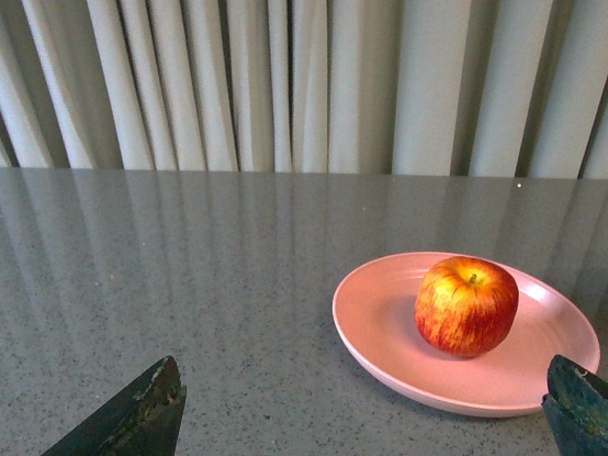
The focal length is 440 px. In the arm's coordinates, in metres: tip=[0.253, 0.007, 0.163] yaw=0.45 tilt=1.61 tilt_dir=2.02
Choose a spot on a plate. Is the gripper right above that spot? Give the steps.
Plate: pixel (383, 352)
Where the gripper would land: below the picture
Error right in the picture ≈ 0.047 m
Error up in the picture ≈ 0.185 m
Picture right, in the arm's axes = (cos(yaw), sin(yaw)) = (cos(0.45), sin(0.45)) = (0.900, 0.435)
Picture up, in the arm's axes = (-sin(yaw), cos(yaw)) = (-0.435, 0.900)
Move = error right * picture right + error up * picture up = 0.047 * (0.900, 0.435) + 0.185 * (-0.435, 0.900) = (-0.038, 0.187) m
Target = tip + move = (0.253, 0.007) + (-0.038, 0.187) = (0.215, 0.194) m
Length of the move = sqrt((-0.038)^2 + 0.187^2) = 0.191 m
Lined up (within 0.02 m)? 0.191 >= 0.02, so no
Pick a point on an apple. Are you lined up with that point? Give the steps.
Apple: pixel (468, 304)
Where the gripper would land: below the picture
Error right in the picture ≈ 0.096 m
Error up in the picture ≈ 0.166 m
Picture right, in the arm's axes = (cos(yaw), sin(yaw)) = (cos(0.45), sin(0.45)) = (0.900, 0.435)
Picture up, in the arm's axes = (-sin(yaw), cos(yaw)) = (-0.435, 0.900)
Move = error right * picture right + error up * picture up = 0.096 * (0.900, 0.435) + 0.166 * (-0.435, 0.900) = (0.014, 0.191) m
Target = tip + move = (0.253, 0.007) + (0.014, 0.191) = (0.267, 0.198) m
Length of the move = sqrt(0.014^2 + 0.191^2) = 0.192 m
Lined up (within 0.02 m)? 0.192 >= 0.02, so no
